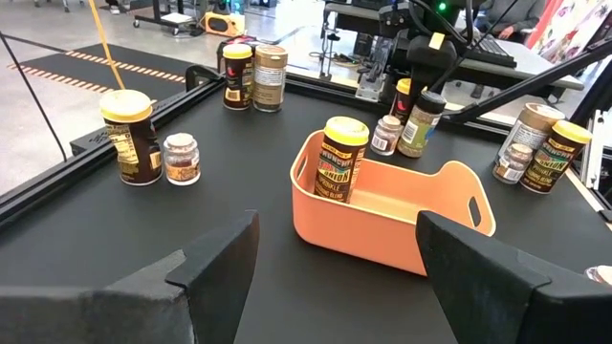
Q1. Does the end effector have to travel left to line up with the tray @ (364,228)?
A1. no

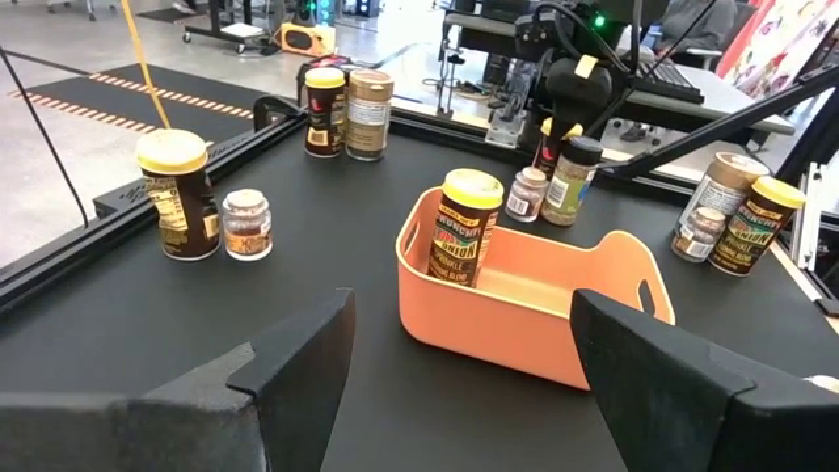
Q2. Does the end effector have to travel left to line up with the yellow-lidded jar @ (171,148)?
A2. yes

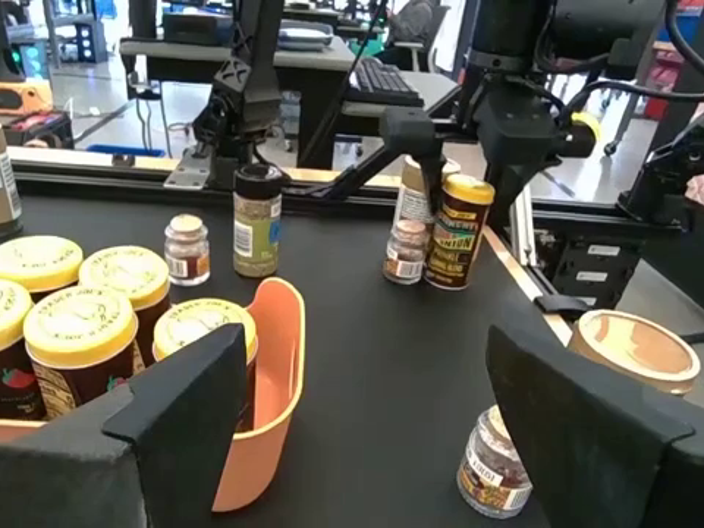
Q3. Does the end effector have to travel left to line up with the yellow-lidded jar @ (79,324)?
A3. yes

